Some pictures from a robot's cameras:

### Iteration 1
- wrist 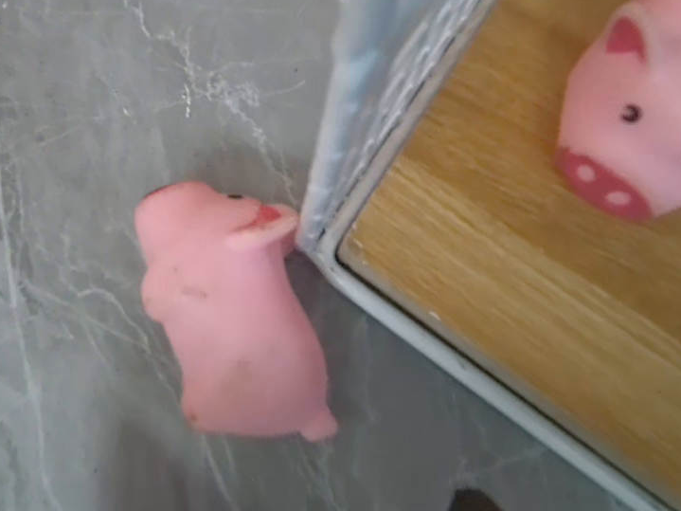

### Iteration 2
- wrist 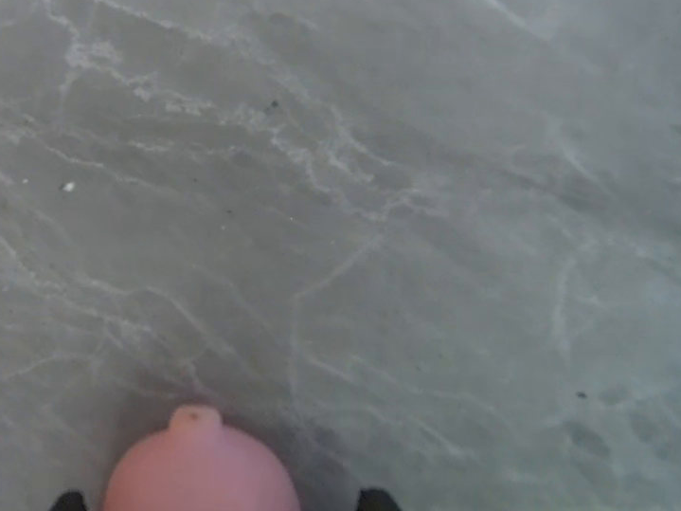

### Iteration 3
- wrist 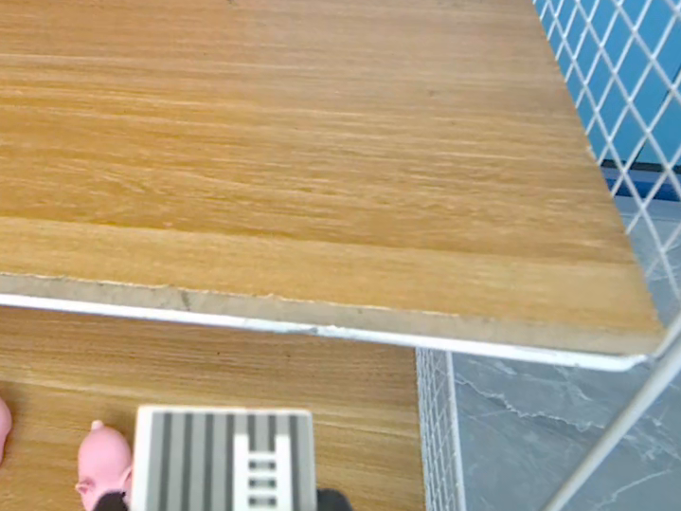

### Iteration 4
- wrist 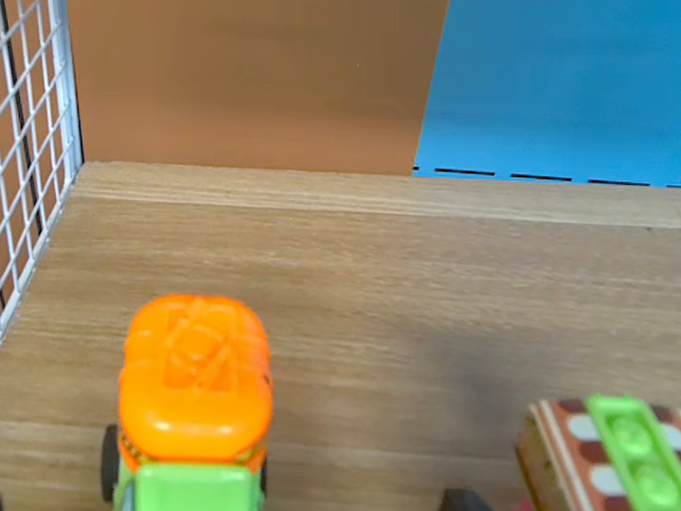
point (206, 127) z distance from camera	36.7 cm
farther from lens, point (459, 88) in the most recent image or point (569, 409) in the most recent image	point (459, 88) in the most recent image
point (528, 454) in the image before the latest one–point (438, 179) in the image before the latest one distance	28.2 cm
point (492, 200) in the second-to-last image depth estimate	18.5 cm
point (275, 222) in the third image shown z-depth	17.3 cm
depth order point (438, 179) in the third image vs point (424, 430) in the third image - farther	point (424, 430) in the third image
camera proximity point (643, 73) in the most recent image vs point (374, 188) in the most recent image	point (374, 188) in the most recent image
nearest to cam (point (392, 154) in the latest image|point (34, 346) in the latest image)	point (34, 346) in the latest image
